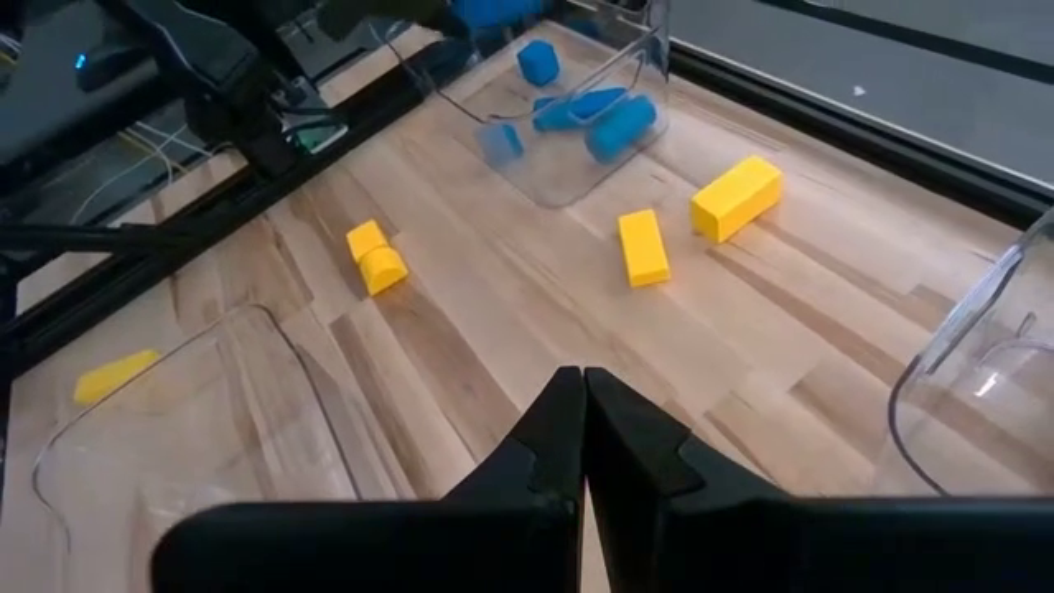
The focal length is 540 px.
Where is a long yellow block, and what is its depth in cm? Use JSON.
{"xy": [101, 381], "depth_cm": 49.6}
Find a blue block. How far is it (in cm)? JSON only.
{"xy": [539, 63], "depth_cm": 56.4}
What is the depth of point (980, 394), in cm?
29.3
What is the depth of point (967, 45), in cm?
159.4
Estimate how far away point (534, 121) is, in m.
0.547
